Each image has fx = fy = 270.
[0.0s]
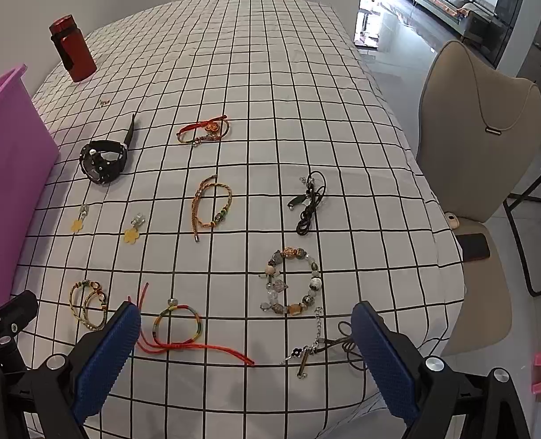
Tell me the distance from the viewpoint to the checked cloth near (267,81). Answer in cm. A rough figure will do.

44 cm

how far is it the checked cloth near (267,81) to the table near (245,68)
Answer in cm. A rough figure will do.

7 cm

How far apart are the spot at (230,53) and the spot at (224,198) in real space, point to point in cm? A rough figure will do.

38 cm

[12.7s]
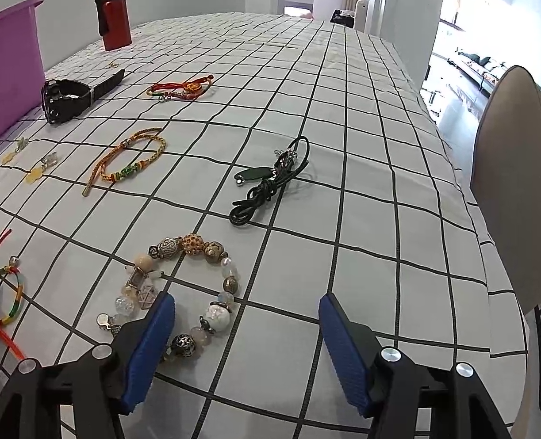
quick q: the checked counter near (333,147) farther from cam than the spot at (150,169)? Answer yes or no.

yes

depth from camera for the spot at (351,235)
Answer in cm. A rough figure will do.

15 cm

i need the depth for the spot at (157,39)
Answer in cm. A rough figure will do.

50 cm

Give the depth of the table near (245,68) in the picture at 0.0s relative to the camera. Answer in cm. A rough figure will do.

46 cm

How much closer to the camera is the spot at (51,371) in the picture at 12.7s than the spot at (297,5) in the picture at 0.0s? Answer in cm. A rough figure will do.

64 cm

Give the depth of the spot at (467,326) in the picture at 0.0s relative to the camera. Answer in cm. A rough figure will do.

54 cm

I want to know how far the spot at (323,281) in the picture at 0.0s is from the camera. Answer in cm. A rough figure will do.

27 cm

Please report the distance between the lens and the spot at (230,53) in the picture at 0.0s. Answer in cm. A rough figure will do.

50 cm

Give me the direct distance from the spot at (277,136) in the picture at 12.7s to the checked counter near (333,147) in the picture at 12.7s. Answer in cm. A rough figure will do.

5 cm

